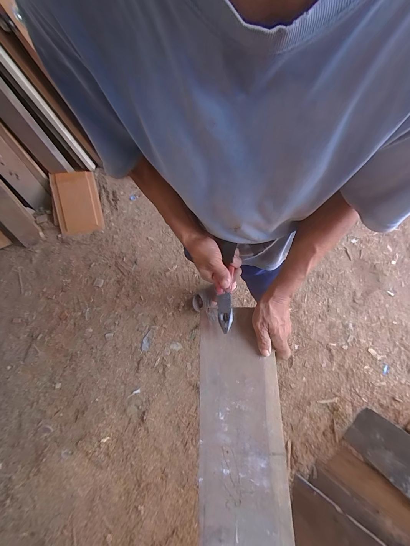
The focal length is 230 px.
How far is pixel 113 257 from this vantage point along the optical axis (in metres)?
1.447

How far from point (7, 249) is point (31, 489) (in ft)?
4.106

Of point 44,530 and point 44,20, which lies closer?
point 44,20

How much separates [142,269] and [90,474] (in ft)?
3.233

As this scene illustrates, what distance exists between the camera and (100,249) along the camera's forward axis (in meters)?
1.466

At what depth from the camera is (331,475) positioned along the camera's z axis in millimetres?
947

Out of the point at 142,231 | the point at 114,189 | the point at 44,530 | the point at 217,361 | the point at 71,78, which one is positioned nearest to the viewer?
the point at 71,78

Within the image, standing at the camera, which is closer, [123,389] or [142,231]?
[123,389]

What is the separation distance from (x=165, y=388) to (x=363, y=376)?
0.962 meters

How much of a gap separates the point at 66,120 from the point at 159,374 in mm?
1619

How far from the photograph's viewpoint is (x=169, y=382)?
3.843 feet

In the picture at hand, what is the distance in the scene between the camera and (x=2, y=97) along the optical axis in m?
1.420

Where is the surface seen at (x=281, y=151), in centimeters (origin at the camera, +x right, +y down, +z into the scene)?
(8.1, -12.8, 24.7)

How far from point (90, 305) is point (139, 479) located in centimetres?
85.2

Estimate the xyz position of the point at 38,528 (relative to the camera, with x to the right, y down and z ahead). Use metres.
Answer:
(-0.670, 1.031, 0.945)

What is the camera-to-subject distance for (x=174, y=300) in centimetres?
133.5

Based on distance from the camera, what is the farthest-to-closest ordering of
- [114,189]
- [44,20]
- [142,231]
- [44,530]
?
[114,189]
[142,231]
[44,530]
[44,20]

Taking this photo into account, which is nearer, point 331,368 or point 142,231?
point 331,368

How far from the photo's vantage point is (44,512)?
0.965 metres

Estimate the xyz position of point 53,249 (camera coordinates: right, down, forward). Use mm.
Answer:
(-959, -152, 1486)

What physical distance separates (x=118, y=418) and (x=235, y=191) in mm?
1197

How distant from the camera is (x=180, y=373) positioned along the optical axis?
3.888ft

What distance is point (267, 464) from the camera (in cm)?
39.9
